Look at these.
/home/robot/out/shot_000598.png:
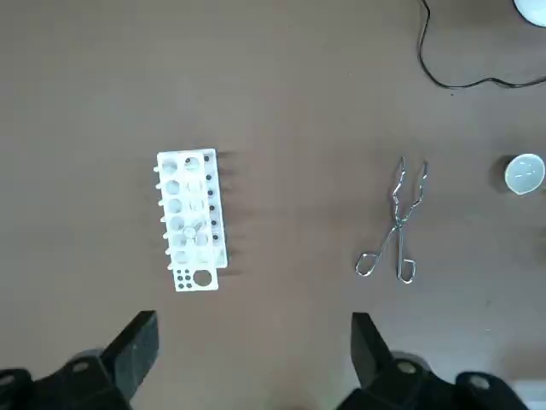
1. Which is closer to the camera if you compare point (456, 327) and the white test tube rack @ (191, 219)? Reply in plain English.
The closer one is the white test tube rack @ (191, 219).
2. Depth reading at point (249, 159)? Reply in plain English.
Close to 58.3 cm.
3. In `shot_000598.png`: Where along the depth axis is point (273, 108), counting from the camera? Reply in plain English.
Maybe 56.1 cm.
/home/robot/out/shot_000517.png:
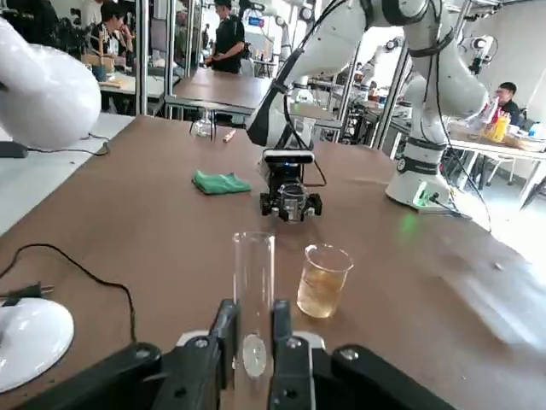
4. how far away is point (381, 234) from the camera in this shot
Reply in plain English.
Roughly 84.2 cm.
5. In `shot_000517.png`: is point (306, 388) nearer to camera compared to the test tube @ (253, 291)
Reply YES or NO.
YES
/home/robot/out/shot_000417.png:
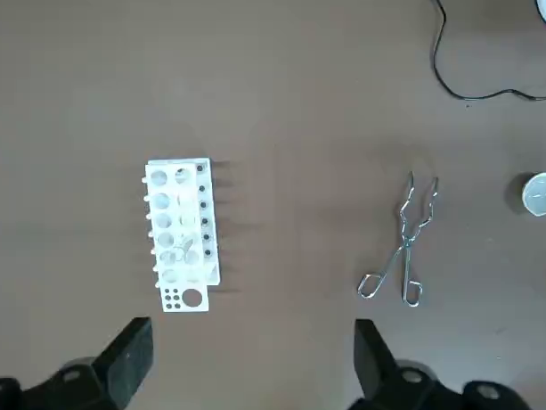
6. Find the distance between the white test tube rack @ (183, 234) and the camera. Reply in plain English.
49.4 cm, roughly.
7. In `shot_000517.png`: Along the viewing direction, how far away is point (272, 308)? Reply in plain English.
Around 14.9 cm.
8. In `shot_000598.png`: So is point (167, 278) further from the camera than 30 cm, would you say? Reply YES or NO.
YES
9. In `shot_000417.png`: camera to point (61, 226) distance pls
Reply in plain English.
It's 59.9 cm away.
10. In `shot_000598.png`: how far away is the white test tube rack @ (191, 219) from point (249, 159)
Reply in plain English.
~15.1 cm
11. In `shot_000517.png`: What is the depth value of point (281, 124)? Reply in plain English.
83.3 cm, roughly.
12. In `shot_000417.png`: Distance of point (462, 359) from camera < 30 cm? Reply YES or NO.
NO
